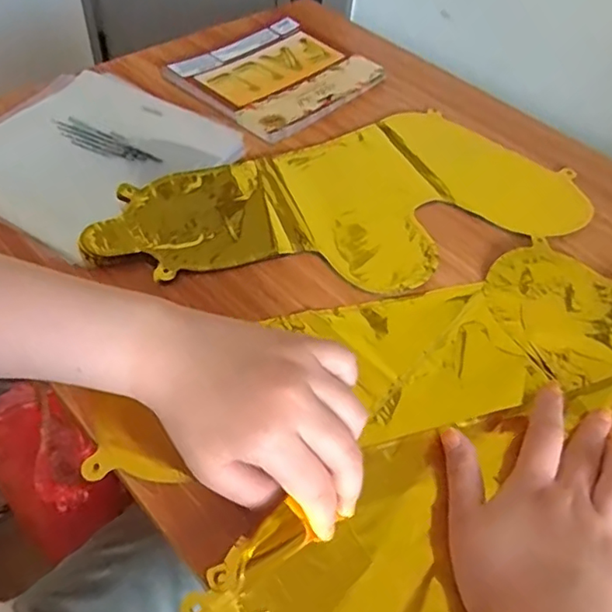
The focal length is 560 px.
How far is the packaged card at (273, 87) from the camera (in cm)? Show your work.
Edge pixels: (164, 69), (383, 78)
Actual size ≈ 24.0 cm
Size in pixels = √((383 − 164)² + (78 − 69)²) = 219 px
Distance = focal length × actual size ÷ size in pixels = 560 × 24.0 ÷ 219 = 61.4 cm
